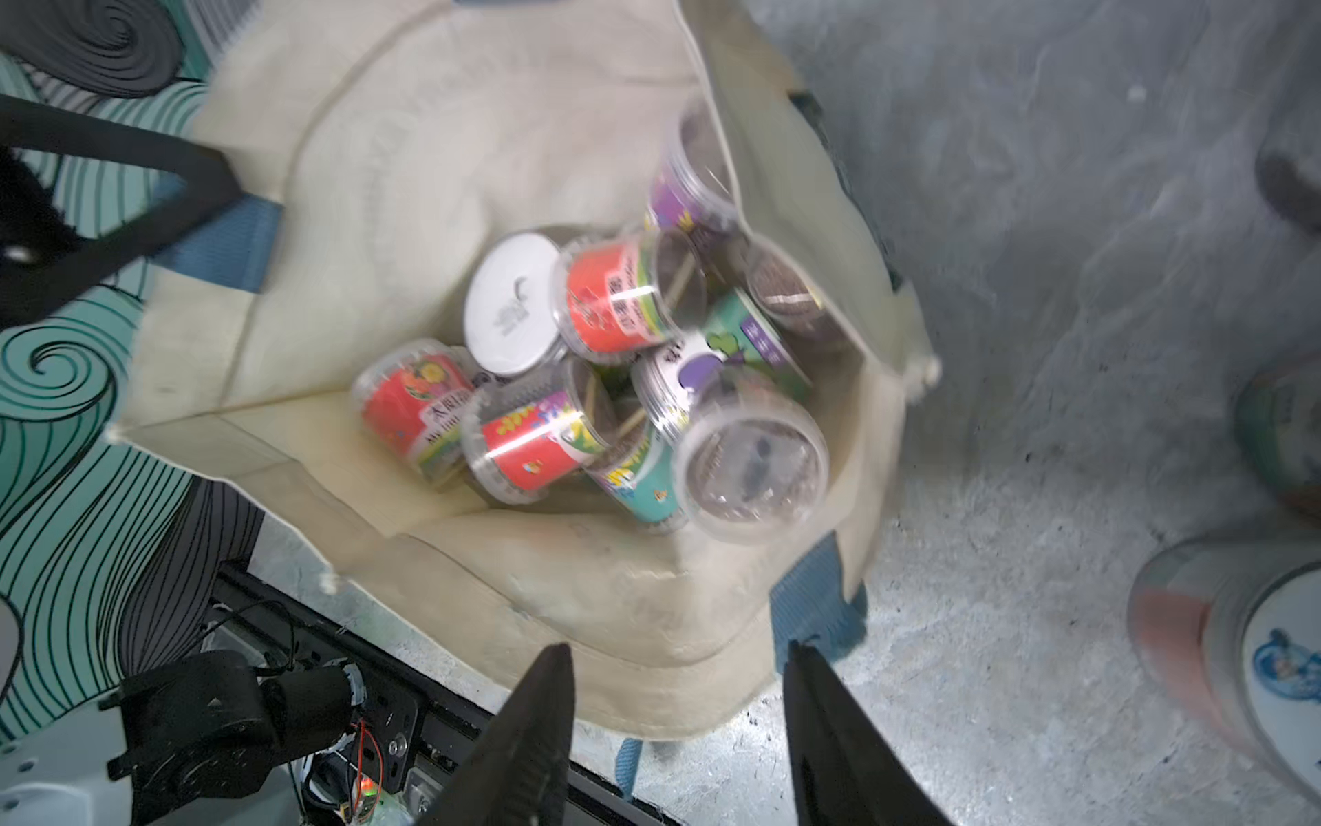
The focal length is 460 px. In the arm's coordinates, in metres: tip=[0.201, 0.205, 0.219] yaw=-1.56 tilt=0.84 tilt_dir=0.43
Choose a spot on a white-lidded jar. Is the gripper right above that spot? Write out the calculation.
White-lidded jar: pixel (511, 303)
Where the gripper would land: (769, 625)
Offset right in the picture ≈ -0.147 m
Offset up in the picture ≈ 0.156 m
Picture right, in the arm's axes = (cos(yaw), sin(yaw)) = (cos(-1.56), sin(-1.56)) = (0.011, -1.000)
Picture up, in the arm's axes = (-sin(yaw), cos(yaw)) = (1.000, 0.011)
Move = offset right × picture right + offset up × picture up = -0.147 × (0.011, -1.000) + 0.156 × (1.000, 0.011) = (0.154, 0.149) m
Target = tip + move = (0.201, 0.205) + (0.154, 0.149) = (0.355, 0.354) m
Length of the move = √(0.154² + 0.149²) = 0.214 m
Lined up (within 0.02 m)? 0.214 ≥ 0.02, so no
